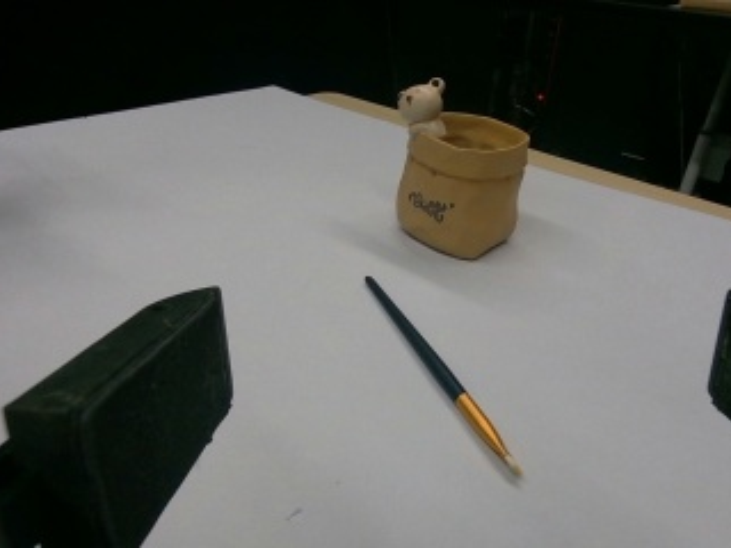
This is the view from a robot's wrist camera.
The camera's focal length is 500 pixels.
A grasp on the pot seen at (458,183) requires a jaw opening of about 7.9 centimetres.
From the lens, the pot seen at (458,183) is about 30.4 centimetres away.
